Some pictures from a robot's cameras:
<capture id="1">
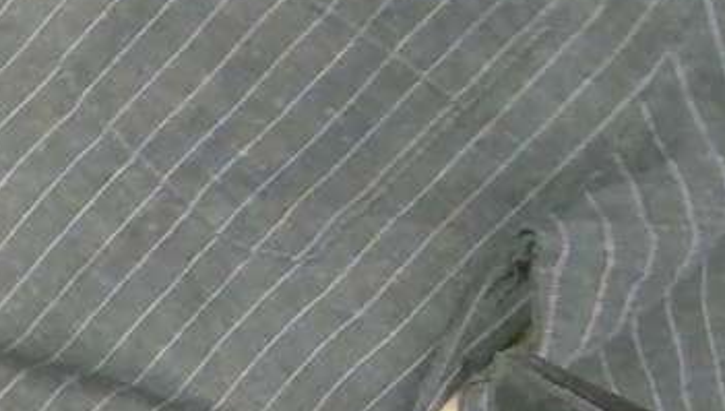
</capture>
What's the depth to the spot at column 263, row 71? 10.0 in
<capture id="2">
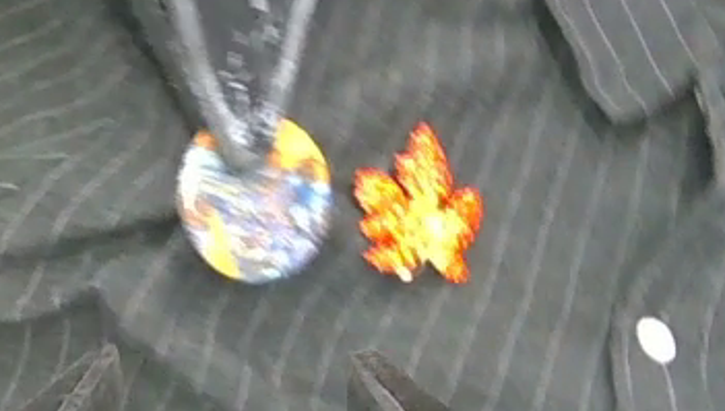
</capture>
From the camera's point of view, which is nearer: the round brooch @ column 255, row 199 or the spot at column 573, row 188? The round brooch @ column 255, row 199
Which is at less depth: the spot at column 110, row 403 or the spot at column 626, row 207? The spot at column 110, row 403
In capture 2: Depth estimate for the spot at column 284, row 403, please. 10.2 in
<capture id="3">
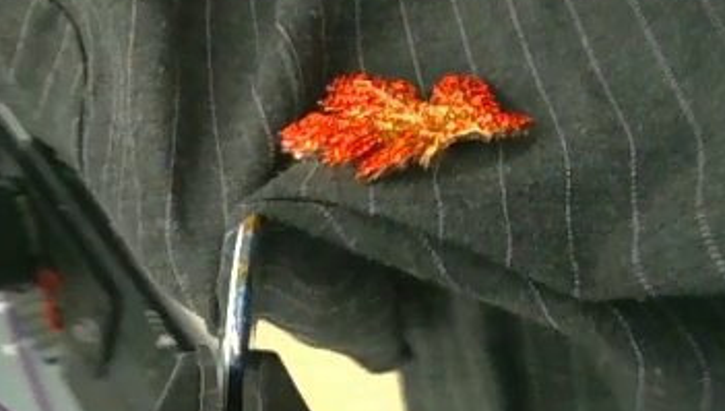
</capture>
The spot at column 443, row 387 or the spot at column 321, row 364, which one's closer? The spot at column 443, row 387
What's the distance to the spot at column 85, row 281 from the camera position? 19.1 in
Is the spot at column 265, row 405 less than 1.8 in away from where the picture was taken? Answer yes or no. No
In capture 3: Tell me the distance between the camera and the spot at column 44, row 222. 19.9 in
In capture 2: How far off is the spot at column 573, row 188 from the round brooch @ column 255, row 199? 4.4 in
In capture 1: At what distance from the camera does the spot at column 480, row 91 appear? 10.3 in
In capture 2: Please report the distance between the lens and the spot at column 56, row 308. 10.1 in
